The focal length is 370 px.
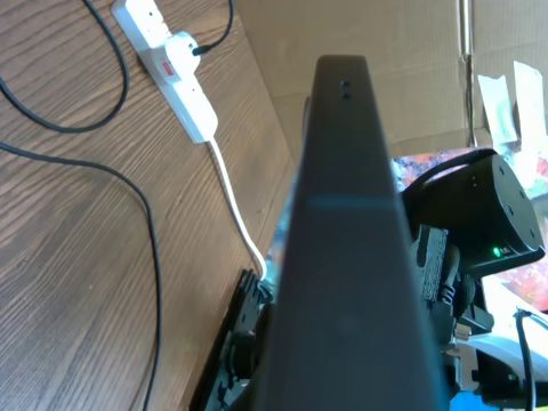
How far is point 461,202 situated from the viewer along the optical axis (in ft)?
0.637

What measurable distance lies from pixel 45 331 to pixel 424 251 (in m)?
0.330

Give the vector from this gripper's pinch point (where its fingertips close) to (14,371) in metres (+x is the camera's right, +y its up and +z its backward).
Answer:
(-0.218, -0.101, -0.225)

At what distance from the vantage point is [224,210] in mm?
639

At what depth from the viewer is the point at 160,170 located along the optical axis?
0.506 metres

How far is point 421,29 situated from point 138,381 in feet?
2.502

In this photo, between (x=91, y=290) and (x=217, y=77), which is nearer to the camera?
(x=91, y=290)

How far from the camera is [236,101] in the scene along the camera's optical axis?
724mm

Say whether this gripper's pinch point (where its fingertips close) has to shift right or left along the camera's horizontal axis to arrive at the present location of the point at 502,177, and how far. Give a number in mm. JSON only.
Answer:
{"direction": "right", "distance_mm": 118}

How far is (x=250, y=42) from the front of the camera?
0.812 m

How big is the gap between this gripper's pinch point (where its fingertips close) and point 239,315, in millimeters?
525

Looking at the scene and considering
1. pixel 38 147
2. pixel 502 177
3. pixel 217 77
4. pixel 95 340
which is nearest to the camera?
pixel 502 177

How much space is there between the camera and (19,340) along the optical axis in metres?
0.327

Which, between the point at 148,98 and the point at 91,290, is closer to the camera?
the point at 91,290

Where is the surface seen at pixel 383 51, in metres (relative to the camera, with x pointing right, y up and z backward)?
(0.228, 0.322, -0.756)

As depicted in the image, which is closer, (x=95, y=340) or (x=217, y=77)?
(x=95, y=340)

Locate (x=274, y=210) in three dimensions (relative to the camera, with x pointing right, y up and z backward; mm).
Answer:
(3, -11, -827)

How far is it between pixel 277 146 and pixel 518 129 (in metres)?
0.555

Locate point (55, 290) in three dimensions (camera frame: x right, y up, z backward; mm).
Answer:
(-198, -78, -358)

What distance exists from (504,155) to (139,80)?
2.626 feet

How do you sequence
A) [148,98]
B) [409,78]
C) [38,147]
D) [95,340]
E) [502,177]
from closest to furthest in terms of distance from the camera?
[502,177], [38,147], [95,340], [148,98], [409,78]

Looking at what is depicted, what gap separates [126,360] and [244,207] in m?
0.345

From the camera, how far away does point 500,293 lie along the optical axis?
0.304 meters

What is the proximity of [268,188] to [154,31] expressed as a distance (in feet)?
1.306

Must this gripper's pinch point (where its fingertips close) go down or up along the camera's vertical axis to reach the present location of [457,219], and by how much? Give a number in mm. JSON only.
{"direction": "up", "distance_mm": 26}

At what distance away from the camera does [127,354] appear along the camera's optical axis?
42.1cm

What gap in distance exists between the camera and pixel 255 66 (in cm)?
82.1
